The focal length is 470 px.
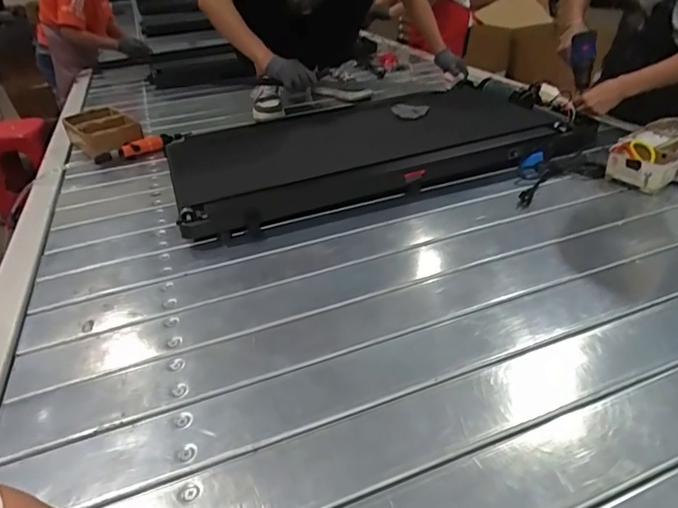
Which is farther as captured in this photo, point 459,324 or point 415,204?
point 415,204

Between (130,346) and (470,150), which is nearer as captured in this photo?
(130,346)

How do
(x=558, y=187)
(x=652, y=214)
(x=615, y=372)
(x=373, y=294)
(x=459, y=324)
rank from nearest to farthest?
1. (x=615, y=372)
2. (x=459, y=324)
3. (x=373, y=294)
4. (x=652, y=214)
5. (x=558, y=187)

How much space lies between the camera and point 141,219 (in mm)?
1068

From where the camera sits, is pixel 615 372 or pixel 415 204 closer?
pixel 615 372

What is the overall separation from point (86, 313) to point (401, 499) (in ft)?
1.948

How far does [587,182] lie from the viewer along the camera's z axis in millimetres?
1114

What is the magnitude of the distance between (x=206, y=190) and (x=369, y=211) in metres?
0.393

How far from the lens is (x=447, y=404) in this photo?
0.600m

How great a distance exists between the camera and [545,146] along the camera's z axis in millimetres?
1201

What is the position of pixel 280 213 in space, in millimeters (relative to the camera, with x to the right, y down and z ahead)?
(-124, -86, 990)

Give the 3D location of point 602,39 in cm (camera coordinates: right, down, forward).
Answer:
(80.3, -65.5, 142.9)

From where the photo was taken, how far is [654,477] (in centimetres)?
50.2

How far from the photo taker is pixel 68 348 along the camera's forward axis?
72.4 cm

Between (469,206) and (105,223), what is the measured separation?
835 mm

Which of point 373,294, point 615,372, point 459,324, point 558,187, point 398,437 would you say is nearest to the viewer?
point 398,437

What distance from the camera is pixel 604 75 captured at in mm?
1441

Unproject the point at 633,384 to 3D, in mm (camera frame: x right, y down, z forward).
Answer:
(382, 170, 610)

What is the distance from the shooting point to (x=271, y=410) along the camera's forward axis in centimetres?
60.4

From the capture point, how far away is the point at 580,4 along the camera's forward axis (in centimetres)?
137.0

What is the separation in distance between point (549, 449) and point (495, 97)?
1.217m

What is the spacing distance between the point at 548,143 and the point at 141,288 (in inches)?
40.19

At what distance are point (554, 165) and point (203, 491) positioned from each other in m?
1.077
